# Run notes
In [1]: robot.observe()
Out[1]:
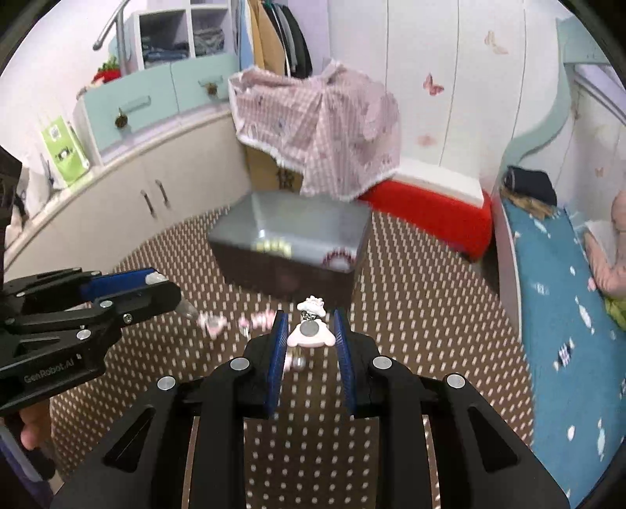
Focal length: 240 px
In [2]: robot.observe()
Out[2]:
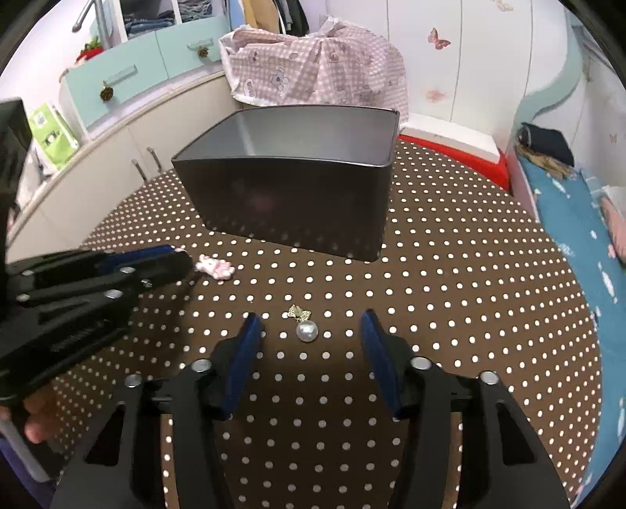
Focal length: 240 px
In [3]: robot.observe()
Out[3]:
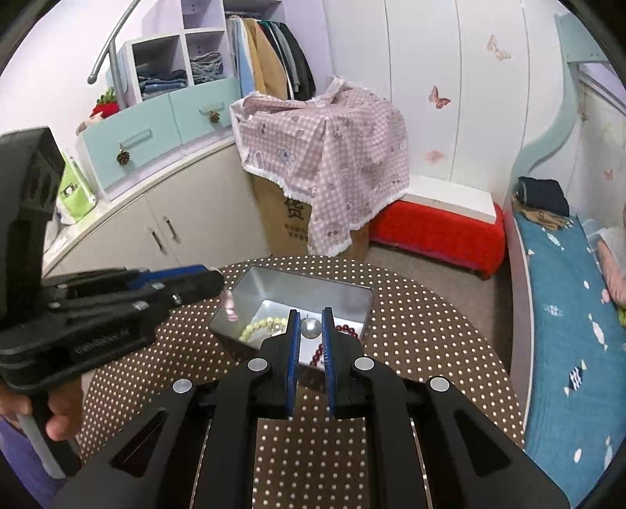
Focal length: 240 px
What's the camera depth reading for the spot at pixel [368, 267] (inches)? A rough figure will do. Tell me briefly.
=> Somewhere near 14 inches.
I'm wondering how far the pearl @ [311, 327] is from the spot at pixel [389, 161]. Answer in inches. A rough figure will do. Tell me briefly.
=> My estimate is 45 inches.
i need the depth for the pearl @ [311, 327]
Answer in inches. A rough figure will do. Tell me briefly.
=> About 5 inches.
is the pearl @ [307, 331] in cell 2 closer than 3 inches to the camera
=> No
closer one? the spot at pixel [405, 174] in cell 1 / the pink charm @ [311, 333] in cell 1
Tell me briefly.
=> The pink charm @ [311, 333] in cell 1 is closest.
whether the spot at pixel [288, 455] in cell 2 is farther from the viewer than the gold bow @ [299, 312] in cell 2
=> No
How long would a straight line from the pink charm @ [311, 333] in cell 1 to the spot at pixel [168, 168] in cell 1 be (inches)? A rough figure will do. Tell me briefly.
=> My estimate is 35 inches.
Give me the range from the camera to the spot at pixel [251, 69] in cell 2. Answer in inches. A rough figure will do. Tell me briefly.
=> It's roughly 27 inches from the lens.
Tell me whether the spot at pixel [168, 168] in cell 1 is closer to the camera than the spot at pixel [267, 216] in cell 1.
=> No
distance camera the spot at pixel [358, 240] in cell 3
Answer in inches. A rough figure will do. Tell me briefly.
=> Its depth is about 49 inches.
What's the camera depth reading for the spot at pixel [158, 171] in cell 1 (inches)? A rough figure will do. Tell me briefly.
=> 28 inches from the camera.
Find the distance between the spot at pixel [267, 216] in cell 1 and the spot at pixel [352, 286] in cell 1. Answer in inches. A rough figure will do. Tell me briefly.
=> It comes to 6 inches.
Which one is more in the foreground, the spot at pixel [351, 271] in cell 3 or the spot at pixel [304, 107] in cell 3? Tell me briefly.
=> Closer: the spot at pixel [351, 271] in cell 3
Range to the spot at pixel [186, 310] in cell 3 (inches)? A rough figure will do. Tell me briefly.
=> Estimated at 13 inches.
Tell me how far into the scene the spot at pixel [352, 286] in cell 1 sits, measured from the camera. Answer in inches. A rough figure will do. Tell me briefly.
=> I'd say 8 inches.
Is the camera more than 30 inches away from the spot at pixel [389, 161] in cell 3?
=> Yes
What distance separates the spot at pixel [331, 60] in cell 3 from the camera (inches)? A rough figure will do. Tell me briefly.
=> 42 inches, roughly.
